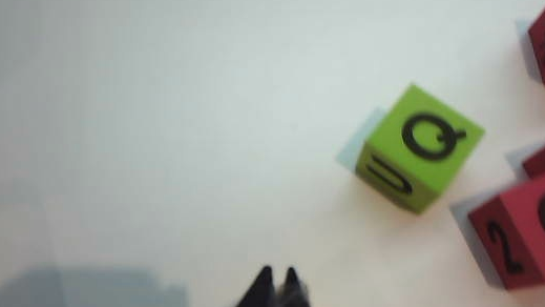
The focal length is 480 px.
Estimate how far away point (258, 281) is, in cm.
9.0
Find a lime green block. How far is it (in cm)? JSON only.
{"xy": [414, 154], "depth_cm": 26.6}
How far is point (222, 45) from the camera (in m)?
0.347
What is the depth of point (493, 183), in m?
0.313
